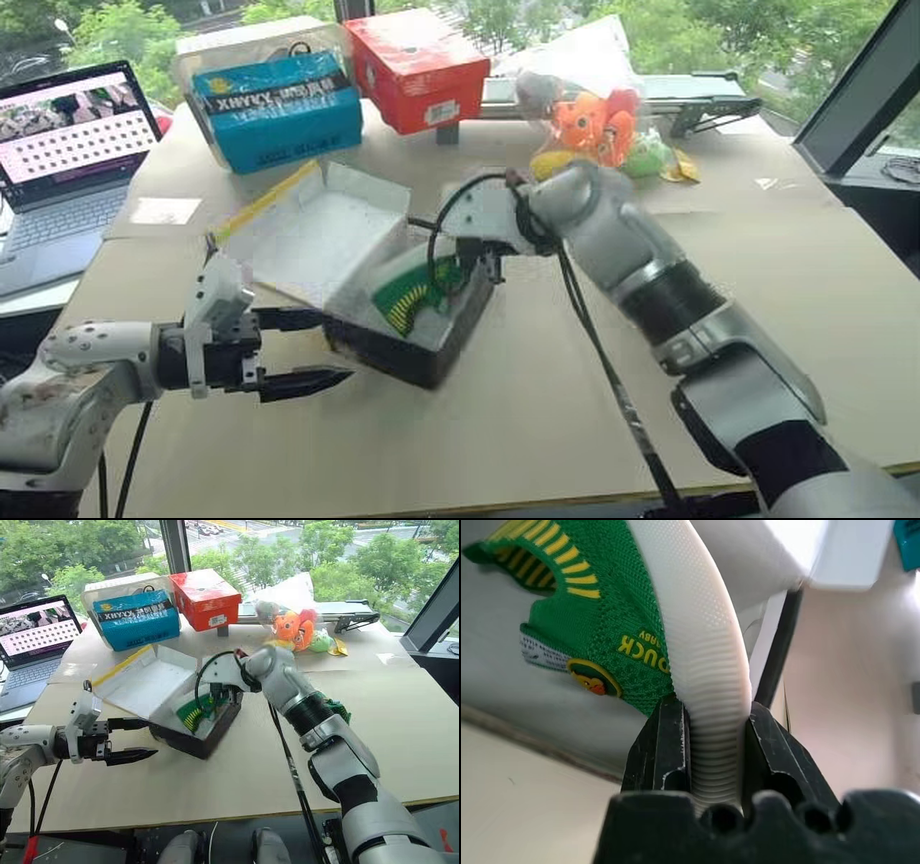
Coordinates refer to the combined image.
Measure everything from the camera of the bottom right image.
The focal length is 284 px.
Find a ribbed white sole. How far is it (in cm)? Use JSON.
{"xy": [709, 700], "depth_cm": 7.7}
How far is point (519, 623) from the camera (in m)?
0.119
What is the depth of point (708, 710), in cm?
7.8
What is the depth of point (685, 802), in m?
0.057
